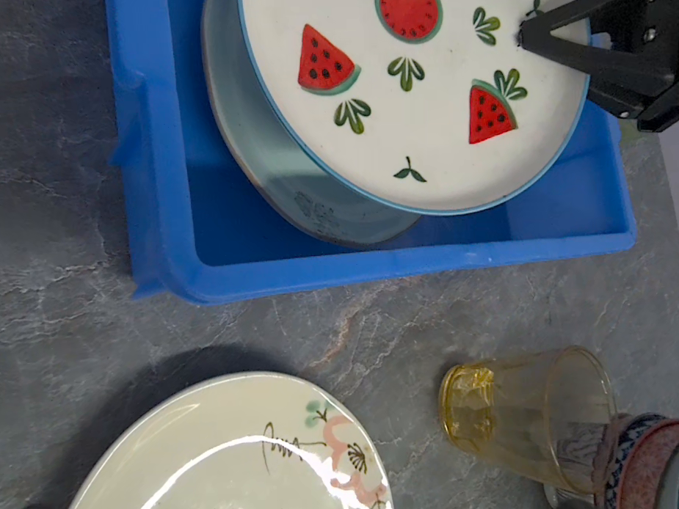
From the viewpoint, the spot at pixel (466, 425) is farther than the spot at pixel (332, 497) by approximately 5.3 centimetres.
Seen from the camera, the spot at pixel (372, 403) lies at a depth of 34.1 centimetres.
The camera is separated from the spot at pixel (613, 67) by 28.7 centimetres.
The estimated depth of the spot at pixel (440, 179) from the camera is 27.6 centimetres.
Between the spot at pixel (660, 196) and the spot at pixel (661, 484), the object deeper in the scene is the spot at pixel (660, 196).
